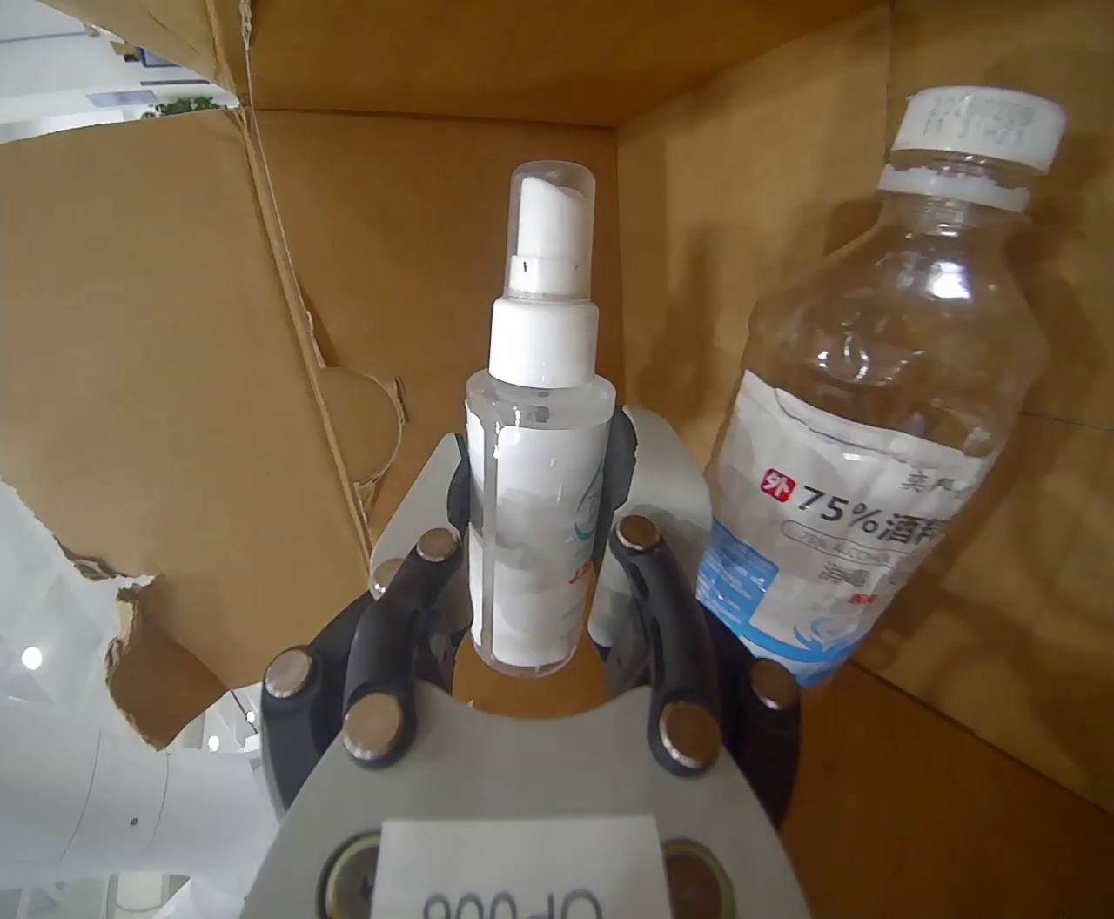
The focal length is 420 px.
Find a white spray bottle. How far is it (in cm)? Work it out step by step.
Pixel: (540, 406)
Edge pixels: (466, 412), (609, 425)
Size in pixels = √((609 − 466)² + (425 − 412)²) = 144 px
Physical size ≈ 3.6 cm
Distance = focal length × physical size / size in pixels = 420 × 3.6 / 144 = 10.5 cm
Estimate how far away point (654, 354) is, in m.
0.203
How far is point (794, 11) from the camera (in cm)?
10.0
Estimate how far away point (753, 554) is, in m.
0.109
